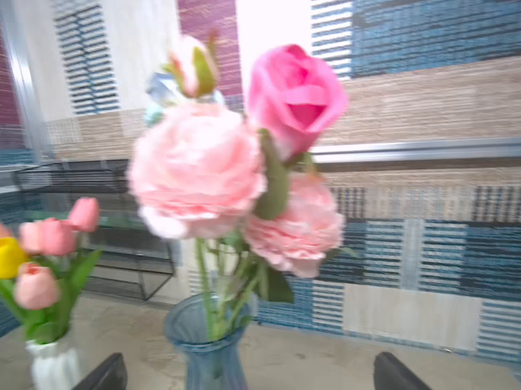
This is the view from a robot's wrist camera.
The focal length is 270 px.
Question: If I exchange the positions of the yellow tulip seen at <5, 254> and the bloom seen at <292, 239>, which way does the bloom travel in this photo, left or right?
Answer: left

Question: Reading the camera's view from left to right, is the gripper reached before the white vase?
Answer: no

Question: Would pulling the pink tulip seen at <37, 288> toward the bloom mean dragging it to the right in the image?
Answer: yes

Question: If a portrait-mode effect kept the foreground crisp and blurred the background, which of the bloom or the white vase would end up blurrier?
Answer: the white vase

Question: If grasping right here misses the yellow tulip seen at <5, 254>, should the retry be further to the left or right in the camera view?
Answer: left

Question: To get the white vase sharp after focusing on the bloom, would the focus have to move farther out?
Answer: yes

